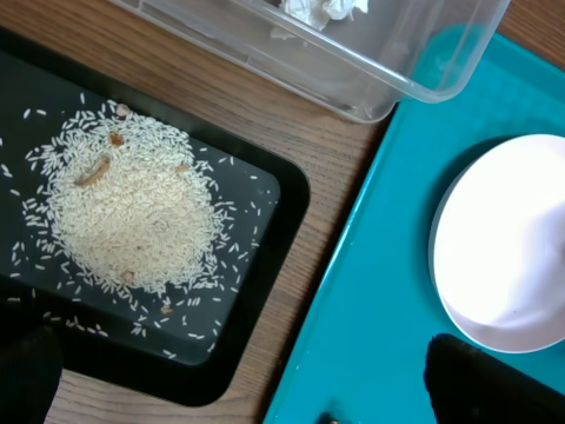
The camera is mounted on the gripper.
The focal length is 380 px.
Question: Which one is closer to the fingertips here, the white plate at [524, 236] or the brown scrap at [85, 181]?
Options: the brown scrap | the white plate
Answer: the brown scrap

